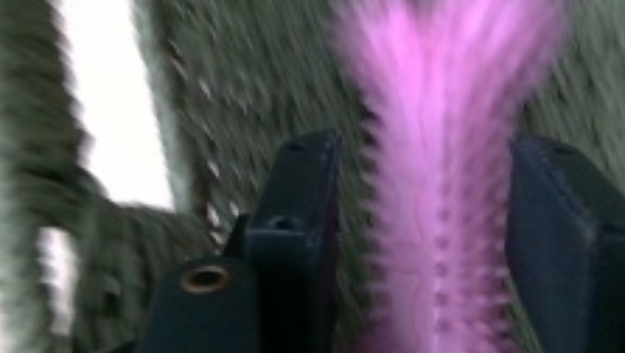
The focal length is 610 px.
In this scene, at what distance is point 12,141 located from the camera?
8.8 centimetres

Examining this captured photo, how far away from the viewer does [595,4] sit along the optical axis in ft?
0.546

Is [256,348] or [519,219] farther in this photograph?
[519,219]

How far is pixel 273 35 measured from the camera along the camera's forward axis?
0.204m

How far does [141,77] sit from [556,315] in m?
0.185

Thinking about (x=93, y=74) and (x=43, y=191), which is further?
(x=93, y=74)

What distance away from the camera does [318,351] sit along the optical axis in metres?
0.078

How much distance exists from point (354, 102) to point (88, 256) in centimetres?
12.4

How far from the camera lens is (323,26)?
7.76 inches

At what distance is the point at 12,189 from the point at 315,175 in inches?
1.62

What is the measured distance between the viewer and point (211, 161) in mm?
134

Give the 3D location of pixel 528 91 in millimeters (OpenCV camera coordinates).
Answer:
(63, -25, 172)

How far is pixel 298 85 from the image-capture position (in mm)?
199

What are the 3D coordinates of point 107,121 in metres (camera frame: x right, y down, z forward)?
(-0.075, -0.021, 0.232)

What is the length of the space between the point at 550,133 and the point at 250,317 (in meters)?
0.131

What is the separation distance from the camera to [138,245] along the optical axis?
85mm

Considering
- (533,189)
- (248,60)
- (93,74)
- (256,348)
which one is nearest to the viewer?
(256,348)

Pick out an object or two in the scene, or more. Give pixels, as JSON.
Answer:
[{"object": "pink spiky bone-shaped toy", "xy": [444, 163]}]
